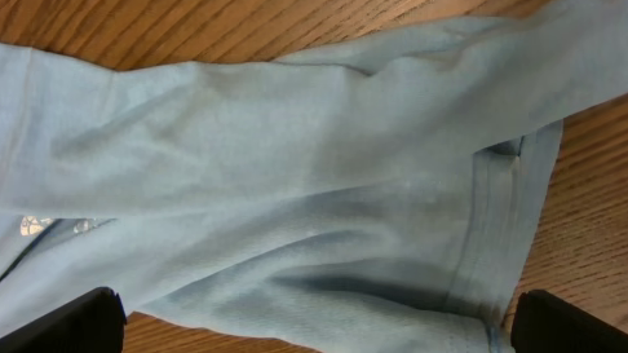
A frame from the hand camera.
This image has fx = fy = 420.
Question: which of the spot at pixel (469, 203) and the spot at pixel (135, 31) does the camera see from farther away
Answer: the spot at pixel (135, 31)

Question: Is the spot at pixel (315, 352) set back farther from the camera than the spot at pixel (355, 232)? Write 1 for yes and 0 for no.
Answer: 1

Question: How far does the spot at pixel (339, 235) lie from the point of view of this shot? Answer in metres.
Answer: approximately 0.205 metres

